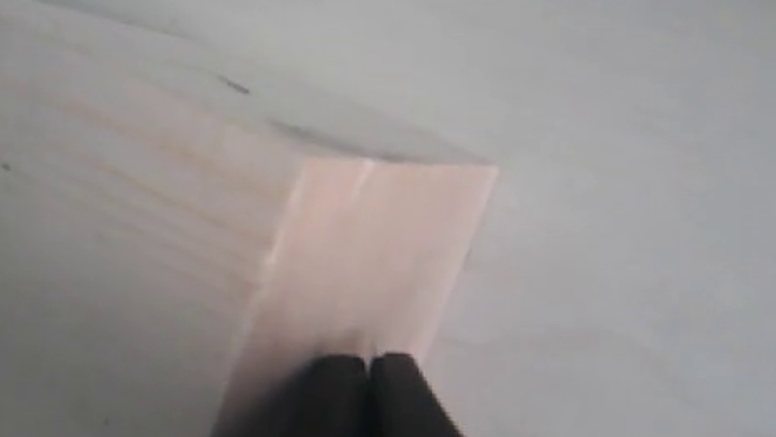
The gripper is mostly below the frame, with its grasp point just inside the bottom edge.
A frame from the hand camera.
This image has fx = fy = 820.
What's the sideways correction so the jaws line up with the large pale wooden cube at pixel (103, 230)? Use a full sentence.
The lateral move that lines the hand up with the large pale wooden cube at pixel (103, 230) is 3.5 cm left.
